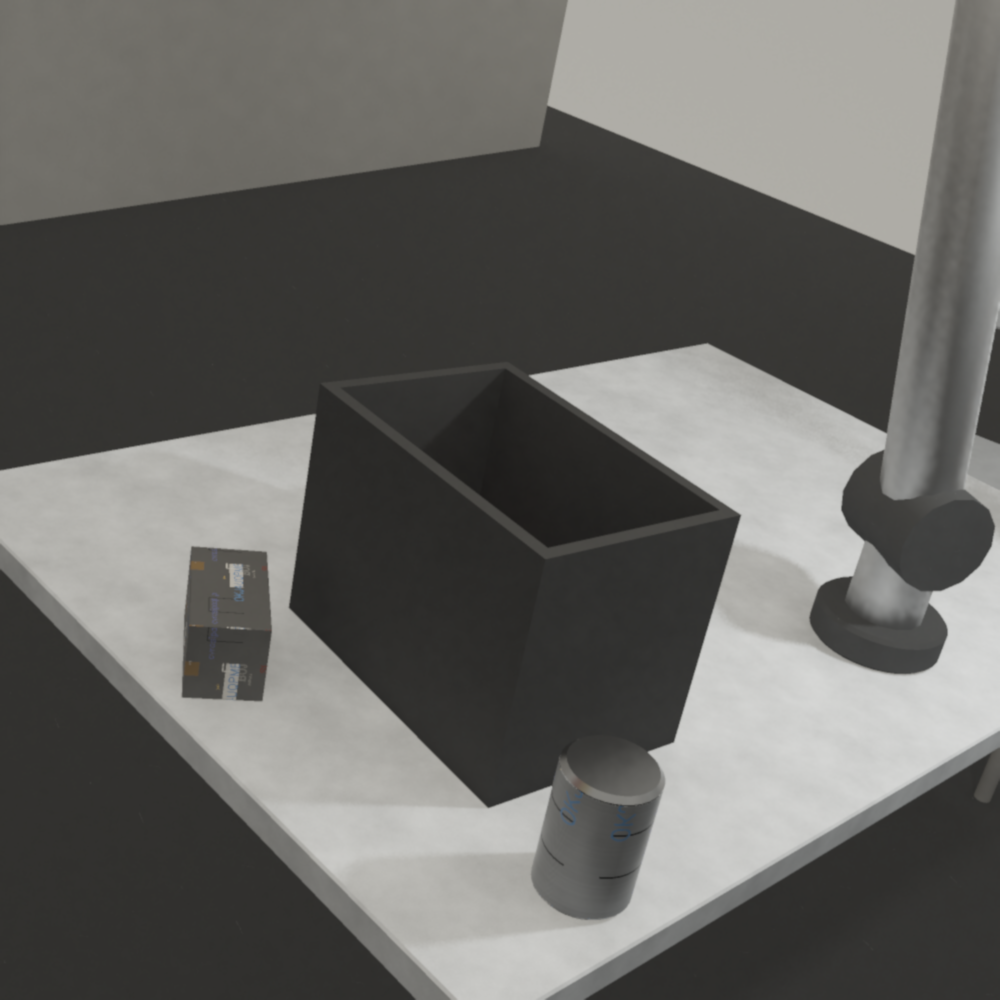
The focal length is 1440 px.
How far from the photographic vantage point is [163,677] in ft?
3.80

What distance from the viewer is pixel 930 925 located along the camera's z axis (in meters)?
2.14

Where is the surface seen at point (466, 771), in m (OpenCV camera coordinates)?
(-0.026, 0.209, 1.104)

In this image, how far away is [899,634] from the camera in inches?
54.26

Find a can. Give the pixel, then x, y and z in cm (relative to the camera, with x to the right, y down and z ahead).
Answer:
(597, 826), at (6.5, 21.8, 95.9)

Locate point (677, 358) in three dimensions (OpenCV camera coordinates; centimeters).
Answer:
(25.4, -20.3, 205.8)

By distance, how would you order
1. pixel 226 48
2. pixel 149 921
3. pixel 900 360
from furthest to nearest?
pixel 226 48
pixel 149 921
pixel 900 360

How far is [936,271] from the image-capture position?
1220 mm

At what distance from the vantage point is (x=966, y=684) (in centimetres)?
138.8

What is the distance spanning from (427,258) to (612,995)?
9.894 ft

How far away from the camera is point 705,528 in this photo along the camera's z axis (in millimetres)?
1091

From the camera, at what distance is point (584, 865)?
3.199 feet

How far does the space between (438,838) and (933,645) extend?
576 mm

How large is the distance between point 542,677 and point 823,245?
484.3 cm

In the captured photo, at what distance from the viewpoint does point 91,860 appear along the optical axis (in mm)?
1938

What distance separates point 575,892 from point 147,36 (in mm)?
3793

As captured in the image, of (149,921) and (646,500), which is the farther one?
(149,921)

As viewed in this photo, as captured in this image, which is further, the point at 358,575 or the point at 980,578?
the point at 980,578
